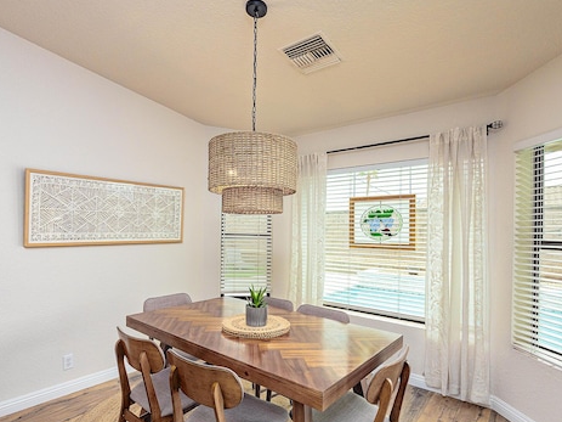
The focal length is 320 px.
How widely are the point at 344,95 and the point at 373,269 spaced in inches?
68.0

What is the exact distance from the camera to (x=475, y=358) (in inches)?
105

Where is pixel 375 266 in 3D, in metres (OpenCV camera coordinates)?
(0.97, 0.59, 3.31)

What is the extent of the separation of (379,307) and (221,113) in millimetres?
2643

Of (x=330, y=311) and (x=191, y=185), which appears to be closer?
(x=330, y=311)

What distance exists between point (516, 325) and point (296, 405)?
6.92ft

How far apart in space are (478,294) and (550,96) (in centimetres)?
154

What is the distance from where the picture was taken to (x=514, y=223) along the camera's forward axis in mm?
2595

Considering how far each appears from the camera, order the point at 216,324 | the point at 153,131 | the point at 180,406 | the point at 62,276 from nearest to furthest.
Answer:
the point at 180,406 → the point at 216,324 → the point at 62,276 → the point at 153,131

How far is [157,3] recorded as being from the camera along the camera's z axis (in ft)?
6.22

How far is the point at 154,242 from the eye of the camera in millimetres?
3199

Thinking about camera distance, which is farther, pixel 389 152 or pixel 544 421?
pixel 389 152

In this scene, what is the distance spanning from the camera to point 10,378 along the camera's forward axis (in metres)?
2.19

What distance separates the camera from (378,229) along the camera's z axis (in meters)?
3.30

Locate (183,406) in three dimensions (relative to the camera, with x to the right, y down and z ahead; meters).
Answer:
(-0.57, 1.14, 1.73)

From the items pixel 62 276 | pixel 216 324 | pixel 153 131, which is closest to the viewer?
pixel 216 324

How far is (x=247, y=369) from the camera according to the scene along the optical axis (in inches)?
57.2

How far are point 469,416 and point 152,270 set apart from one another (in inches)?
121

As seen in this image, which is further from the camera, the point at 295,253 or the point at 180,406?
the point at 295,253

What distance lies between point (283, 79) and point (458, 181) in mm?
1731

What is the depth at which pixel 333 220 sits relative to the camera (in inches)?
141

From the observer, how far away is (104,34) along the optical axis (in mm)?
2226

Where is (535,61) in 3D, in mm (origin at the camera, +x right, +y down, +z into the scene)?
(1739, -1013, 2345)
